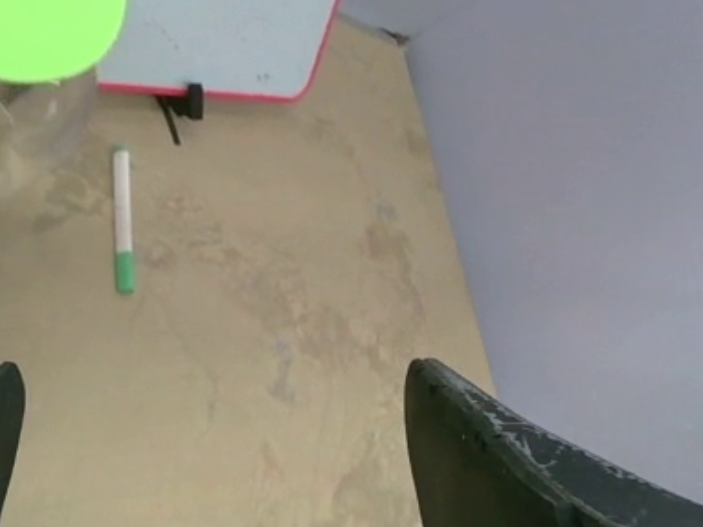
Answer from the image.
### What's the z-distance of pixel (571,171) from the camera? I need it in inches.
roughly 37.6 inches

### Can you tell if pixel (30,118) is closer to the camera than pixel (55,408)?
yes

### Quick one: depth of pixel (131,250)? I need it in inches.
roughly 22.9 inches

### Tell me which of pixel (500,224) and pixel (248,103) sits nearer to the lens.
pixel (248,103)

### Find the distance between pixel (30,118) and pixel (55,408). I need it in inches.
roughly 10.5 inches

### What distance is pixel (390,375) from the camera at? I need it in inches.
roughly 31.3 inches

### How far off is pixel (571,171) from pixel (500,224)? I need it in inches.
roughly 4.2 inches

